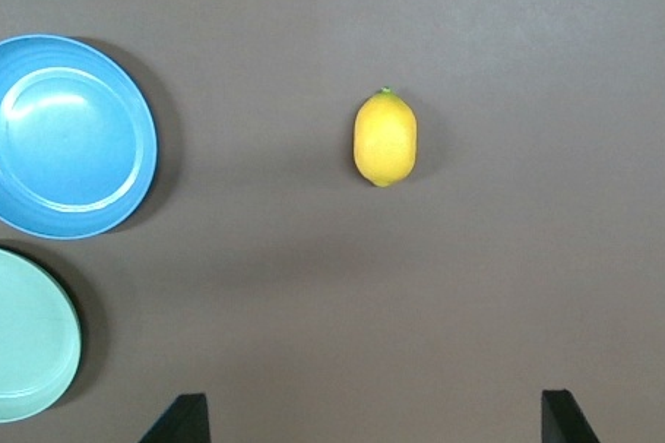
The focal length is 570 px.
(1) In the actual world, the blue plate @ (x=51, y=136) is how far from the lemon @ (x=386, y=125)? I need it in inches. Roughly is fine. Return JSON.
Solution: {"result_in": 13}
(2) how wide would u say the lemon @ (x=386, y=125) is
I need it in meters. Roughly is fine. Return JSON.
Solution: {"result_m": 0.06}
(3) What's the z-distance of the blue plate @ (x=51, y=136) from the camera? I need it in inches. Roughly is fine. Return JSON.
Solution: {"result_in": 22}
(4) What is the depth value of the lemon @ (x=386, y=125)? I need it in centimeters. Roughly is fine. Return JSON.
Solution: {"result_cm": 52}
